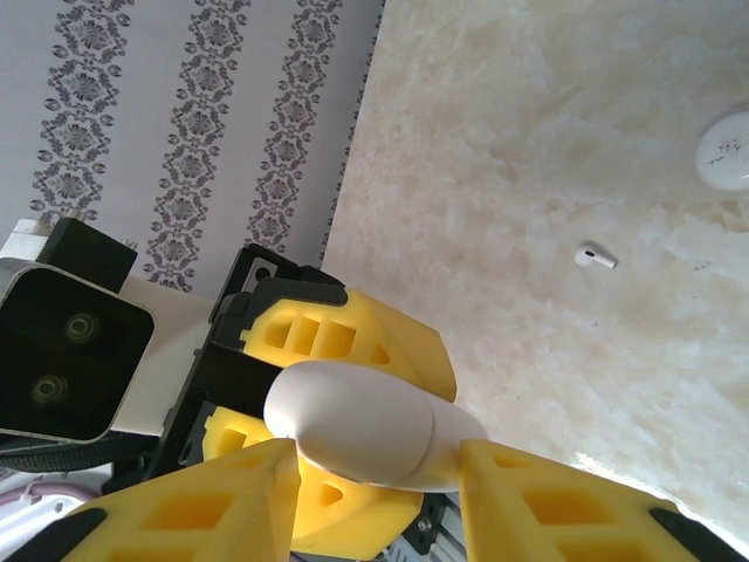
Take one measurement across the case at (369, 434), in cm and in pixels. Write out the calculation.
Real size ≈ 2.2 cm
Endpoints: (350, 480), (395, 376)
Size in pixels = √((395 - 350)² + (480 - 376)²) = 113 px
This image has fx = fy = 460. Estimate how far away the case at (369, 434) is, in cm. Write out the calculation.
Depth = focal length × real size / size in pixels = 460 × 2.2 / 113 = 9.0 cm
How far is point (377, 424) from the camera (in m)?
0.09
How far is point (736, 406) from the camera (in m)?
0.29
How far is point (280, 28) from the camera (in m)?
0.66
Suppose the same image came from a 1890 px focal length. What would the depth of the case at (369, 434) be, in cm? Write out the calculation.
Depth = focal length × real size / size in pixels = 1890 × 2.2 / 113 = 36.8 cm
